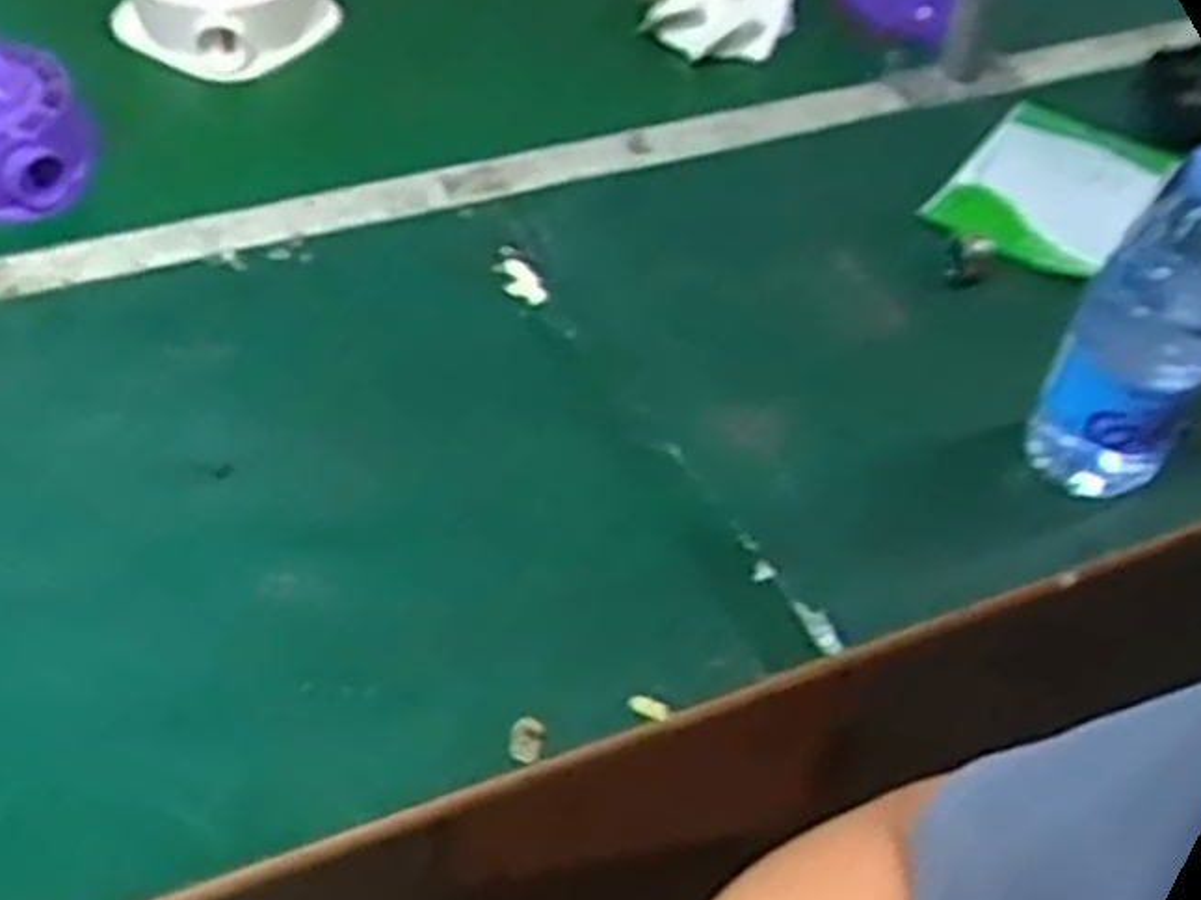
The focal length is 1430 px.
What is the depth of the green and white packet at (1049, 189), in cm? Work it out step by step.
Opposite edges: (917, 215), (1179, 159)
Actual size ≈ 18.5 cm
Apparent size = √((1179 - 917)² + (215 - 159)²) = 268 px
Depth = focal length · actual size / apparent size = 1430 · 18.5 / 268 = 98.7 cm
